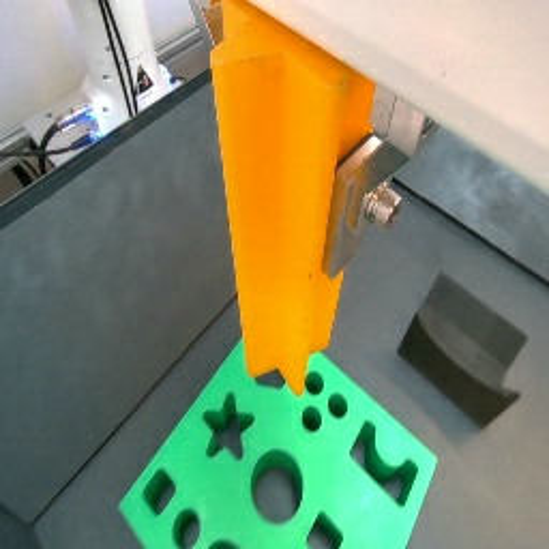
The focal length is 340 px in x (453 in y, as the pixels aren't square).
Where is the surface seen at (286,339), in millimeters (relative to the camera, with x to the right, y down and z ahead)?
(10, 25, 180)

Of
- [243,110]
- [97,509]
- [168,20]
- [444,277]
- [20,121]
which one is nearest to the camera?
[243,110]

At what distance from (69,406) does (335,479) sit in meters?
0.298

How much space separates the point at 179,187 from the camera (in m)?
0.443

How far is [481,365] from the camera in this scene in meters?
0.438

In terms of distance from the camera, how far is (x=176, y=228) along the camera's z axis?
44.1 centimetres

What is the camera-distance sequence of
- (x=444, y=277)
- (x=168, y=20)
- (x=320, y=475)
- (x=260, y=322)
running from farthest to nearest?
(x=168, y=20) → (x=444, y=277) → (x=320, y=475) → (x=260, y=322)

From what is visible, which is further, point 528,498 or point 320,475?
point 528,498

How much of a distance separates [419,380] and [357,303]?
0.113m

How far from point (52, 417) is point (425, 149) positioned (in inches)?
24.38

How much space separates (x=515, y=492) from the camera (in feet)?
1.228

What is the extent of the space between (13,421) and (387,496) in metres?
0.387

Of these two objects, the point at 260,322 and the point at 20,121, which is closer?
the point at 260,322

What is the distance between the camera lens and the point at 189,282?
1.484 feet

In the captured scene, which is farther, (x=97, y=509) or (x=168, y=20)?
(x=168, y=20)

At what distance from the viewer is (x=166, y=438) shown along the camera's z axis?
404 mm

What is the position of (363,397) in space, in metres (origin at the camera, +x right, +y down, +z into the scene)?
(0.106, 0.101, 0.374)

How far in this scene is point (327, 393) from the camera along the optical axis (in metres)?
0.377

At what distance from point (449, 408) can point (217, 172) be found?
38.3 cm

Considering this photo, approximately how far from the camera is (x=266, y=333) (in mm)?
178

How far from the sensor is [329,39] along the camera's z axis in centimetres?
7.9

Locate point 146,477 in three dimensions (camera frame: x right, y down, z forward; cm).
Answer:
(-12.2, 15.2, 33.7)
